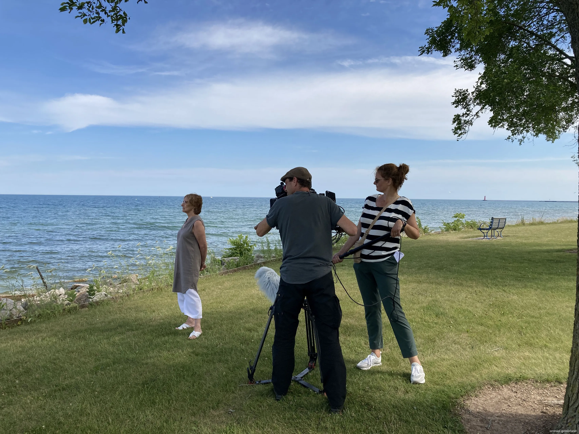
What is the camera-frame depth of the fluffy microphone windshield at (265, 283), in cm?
414.8
